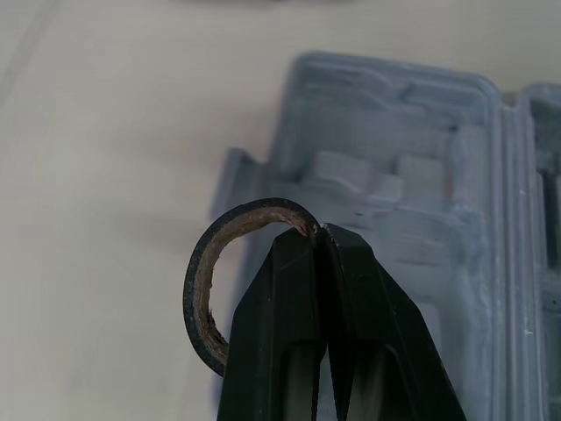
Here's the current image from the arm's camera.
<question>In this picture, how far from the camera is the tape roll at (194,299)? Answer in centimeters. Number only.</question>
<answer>7.8</answer>
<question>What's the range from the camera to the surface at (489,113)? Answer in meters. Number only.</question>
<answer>0.190</answer>
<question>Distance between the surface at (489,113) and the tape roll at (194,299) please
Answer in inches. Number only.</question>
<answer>7.6</answer>
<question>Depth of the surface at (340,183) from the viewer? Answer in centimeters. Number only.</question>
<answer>18.2</answer>
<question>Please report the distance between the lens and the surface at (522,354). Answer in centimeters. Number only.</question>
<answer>14.5</answer>
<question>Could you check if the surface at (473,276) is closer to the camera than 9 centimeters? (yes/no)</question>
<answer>no</answer>
